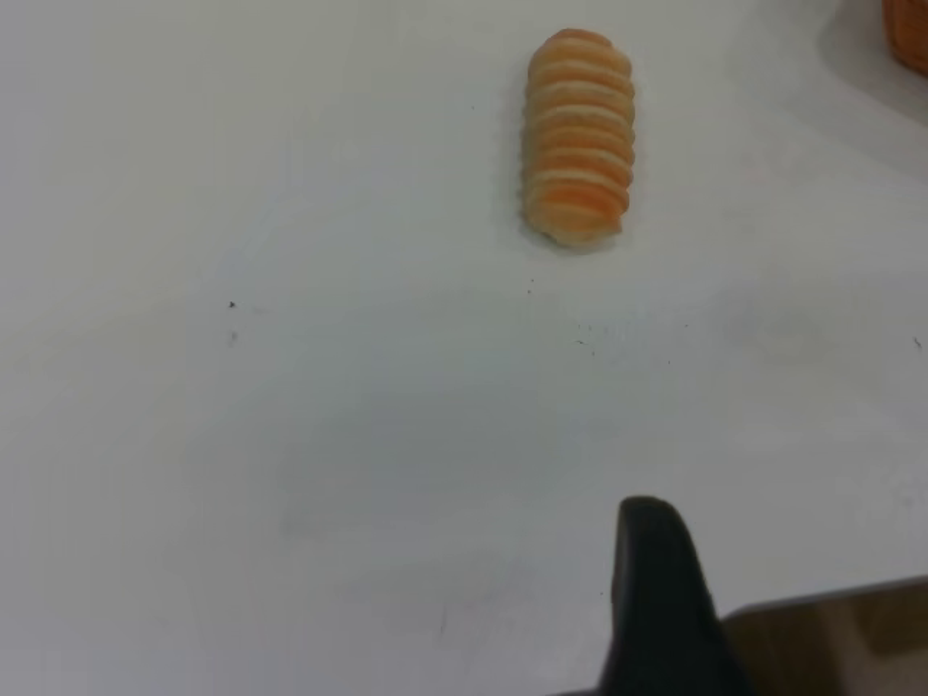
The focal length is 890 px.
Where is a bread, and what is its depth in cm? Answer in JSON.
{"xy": [577, 155], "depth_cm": 49.4}
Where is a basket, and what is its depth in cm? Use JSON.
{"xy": [901, 29], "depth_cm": 55.4}
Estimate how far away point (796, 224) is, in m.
0.522
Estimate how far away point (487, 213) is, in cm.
52.6
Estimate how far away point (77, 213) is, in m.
0.526
